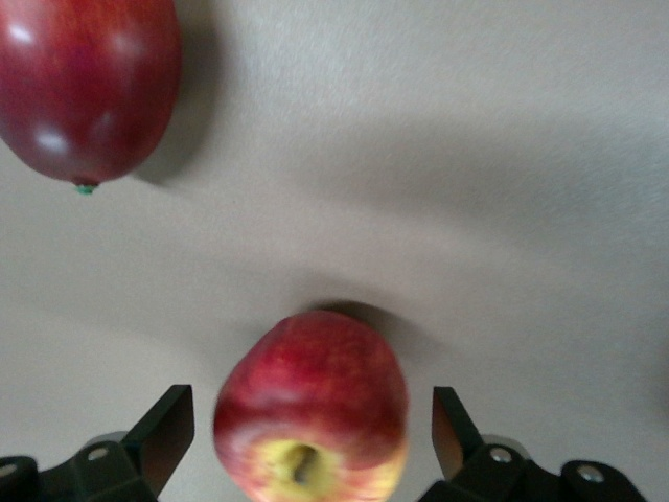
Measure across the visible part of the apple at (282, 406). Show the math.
Real span ≈ 6.5 cm
Opposite edges: (215, 406), (407, 406)
Span in pixels = 407 − 215 = 192 px
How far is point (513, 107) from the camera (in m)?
0.141
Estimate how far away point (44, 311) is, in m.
0.214
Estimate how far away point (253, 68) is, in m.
0.153
